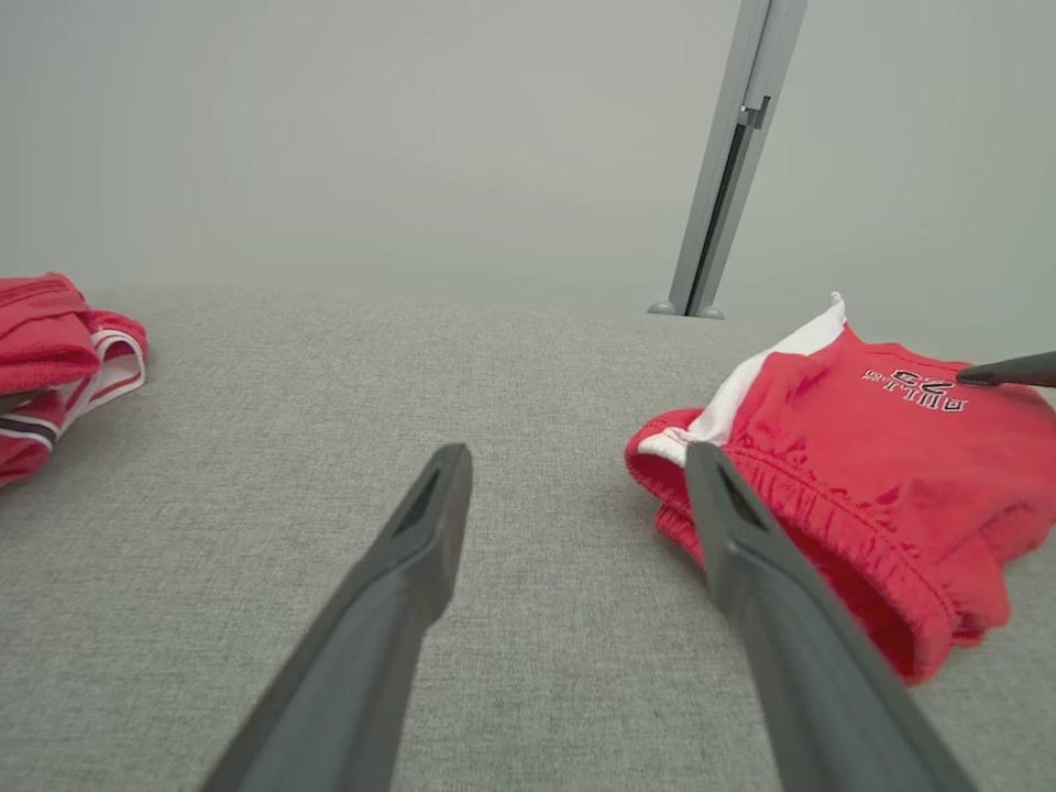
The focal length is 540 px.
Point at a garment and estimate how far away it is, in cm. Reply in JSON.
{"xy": [925, 513], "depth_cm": 18.3}
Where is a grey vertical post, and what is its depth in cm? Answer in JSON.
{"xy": [710, 234], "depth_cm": 72.2}
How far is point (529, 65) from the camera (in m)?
0.566
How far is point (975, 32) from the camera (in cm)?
57.6
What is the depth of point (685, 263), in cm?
72.0
